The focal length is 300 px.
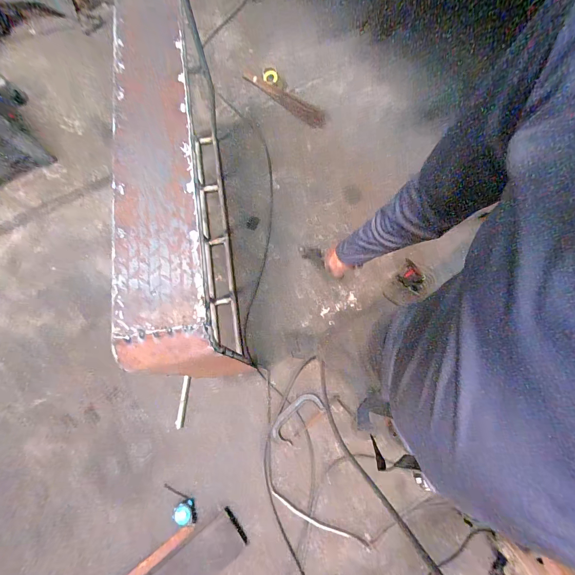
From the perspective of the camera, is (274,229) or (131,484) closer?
(131,484)

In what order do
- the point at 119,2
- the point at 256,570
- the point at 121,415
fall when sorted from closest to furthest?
the point at 119,2 → the point at 256,570 → the point at 121,415

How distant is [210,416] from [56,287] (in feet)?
3.44

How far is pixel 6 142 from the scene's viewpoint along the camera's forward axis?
5.207 feet

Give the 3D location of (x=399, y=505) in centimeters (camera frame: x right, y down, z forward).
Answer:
(43.2, 84.3, 115.1)

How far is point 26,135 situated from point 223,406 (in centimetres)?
179.7

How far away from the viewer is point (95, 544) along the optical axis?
1.16 m

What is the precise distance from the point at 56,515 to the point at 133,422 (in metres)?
0.45

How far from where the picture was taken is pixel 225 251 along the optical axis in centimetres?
152.7

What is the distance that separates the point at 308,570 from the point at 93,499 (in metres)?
0.92

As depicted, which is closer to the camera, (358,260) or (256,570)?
(358,260)

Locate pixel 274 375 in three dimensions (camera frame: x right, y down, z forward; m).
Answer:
(-0.059, 0.392, 1.331)

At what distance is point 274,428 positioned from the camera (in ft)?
4.14

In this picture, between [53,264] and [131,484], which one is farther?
[53,264]

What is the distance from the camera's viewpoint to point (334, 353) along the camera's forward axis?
1.33 m

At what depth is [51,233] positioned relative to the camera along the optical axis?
1.55 meters

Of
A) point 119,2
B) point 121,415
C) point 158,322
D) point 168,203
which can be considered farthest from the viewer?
point 121,415

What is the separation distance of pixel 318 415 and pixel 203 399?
0.49 metres

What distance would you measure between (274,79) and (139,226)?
5.593ft

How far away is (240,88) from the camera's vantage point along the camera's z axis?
2037 mm

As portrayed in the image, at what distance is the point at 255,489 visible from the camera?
1.20 meters

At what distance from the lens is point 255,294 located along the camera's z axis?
1483 mm

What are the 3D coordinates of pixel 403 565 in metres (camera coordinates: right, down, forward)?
(0.440, 1.053, 1.127)
